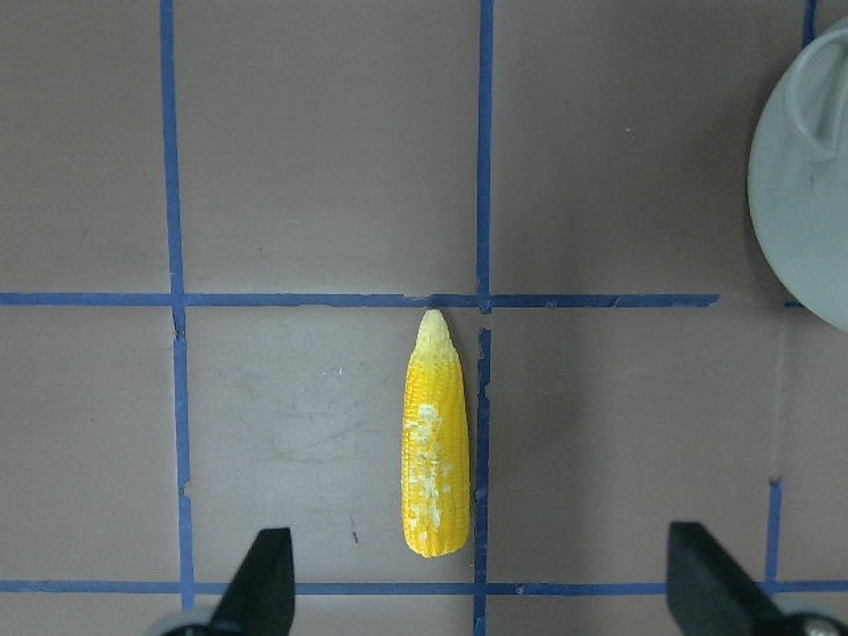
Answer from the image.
### How much does the corn at (433, 449) measure along its longest side? Give it in centimeters. Answer in JSON.
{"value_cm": 18.2}

### Would you say the corn at (433, 449) is wider than 3.6 cm? Answer in JSON.
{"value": true}

